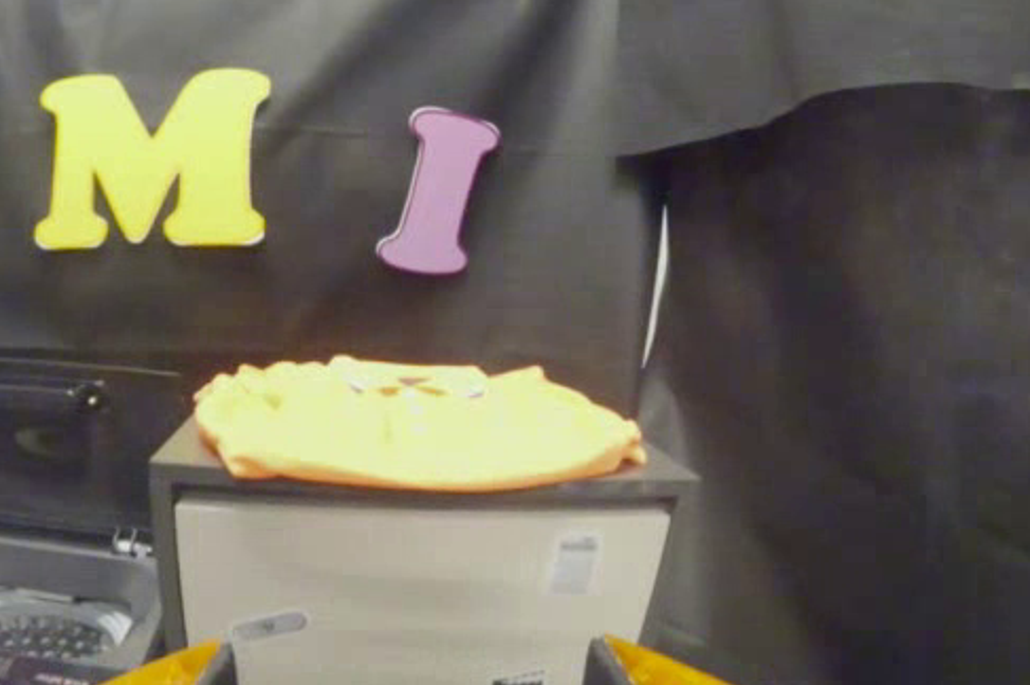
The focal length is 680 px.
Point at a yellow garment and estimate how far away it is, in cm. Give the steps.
Position in the image: (350, 421)
Endpoints: (194, 411), (640, 439)
Size in pixels = √((640 - 194)² + (439 - 411)²) = 447 px
Actual size ≈ 31.1 cm
Depth = focal length × actual size / size in pixels = 680 × 31.1 / 447 = 47.3 cm
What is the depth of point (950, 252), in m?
0.48
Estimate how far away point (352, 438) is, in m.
0.45
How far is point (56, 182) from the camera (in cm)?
89.6
